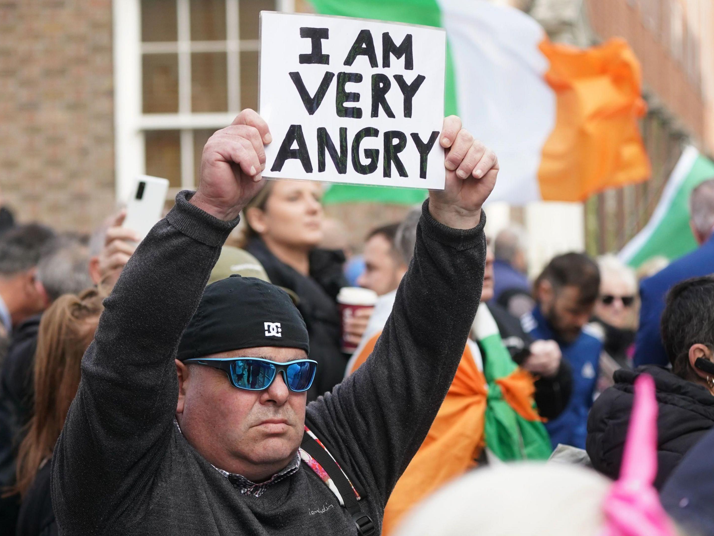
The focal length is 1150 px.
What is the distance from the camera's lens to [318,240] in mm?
5284

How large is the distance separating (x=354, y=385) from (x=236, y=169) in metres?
0.77

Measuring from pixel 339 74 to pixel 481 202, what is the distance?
0.47 metres

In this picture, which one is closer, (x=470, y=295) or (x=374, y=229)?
(x=470, y=295)

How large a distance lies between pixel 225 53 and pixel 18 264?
4880mm

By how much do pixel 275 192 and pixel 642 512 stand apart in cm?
411

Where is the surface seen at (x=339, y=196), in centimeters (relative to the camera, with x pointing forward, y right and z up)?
(713, -11, 44)

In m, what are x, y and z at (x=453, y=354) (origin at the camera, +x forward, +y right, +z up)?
(2.89, 0.24, -0.22)

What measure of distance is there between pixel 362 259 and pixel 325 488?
5590mm

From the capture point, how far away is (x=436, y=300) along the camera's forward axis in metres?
2.82

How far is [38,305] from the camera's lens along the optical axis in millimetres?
5817

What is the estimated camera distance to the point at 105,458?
2383 millimetres

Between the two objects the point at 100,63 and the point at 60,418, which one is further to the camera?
the point at 100,63

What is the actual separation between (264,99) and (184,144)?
753 centimetres

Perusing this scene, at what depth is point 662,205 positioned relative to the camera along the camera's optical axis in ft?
25.1

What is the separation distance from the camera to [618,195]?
22.5m

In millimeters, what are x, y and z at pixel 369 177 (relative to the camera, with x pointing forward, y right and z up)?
(2748, 29, 216)

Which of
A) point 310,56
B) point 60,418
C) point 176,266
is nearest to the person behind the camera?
point 176,266

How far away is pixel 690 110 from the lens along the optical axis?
29.6 meters

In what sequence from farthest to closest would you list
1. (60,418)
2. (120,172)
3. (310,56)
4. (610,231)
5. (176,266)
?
(610,231)
(120,172)
(60,418)
(310,56)
(176,266)

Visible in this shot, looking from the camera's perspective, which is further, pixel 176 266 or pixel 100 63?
pixel 100 63

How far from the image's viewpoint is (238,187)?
7.93 feet

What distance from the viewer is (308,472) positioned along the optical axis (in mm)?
2777
